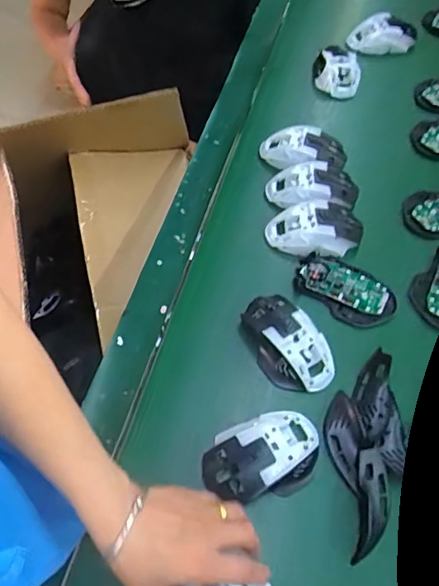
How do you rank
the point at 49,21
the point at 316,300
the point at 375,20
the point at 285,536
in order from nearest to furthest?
the point at 285,536 → the point at 316,300 → the point at 375,20 → the point at 49,21

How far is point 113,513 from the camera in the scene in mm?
344

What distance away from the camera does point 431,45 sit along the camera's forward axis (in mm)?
810

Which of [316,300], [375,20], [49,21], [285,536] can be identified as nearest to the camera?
[285,536]

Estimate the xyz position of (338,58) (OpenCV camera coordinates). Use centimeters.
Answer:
(18.2, -36.3, 74.6)

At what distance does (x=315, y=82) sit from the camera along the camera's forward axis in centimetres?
75.5

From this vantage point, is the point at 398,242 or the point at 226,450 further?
the point at 398,242

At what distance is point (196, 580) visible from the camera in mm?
361

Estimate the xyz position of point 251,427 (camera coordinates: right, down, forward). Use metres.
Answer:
(0.029, 0.128, 0.465)

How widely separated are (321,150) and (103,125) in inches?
11.47

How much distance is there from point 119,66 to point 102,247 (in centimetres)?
64.4

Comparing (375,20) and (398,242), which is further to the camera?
(375,20)

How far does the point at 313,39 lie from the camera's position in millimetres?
979

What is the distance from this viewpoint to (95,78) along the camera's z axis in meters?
1.125

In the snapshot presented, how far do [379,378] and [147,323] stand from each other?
9.99 inches

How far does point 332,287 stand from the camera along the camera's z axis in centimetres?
56.7

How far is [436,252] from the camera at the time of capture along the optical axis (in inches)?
23.90

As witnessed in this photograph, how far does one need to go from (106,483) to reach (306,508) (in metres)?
0.203

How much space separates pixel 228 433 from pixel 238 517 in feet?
0.270

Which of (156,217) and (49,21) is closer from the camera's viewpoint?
(156,217)

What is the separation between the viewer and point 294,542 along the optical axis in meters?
0.442

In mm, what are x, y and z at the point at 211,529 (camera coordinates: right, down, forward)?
(-7, 185, 380)

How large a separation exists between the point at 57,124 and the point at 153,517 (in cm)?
45.2
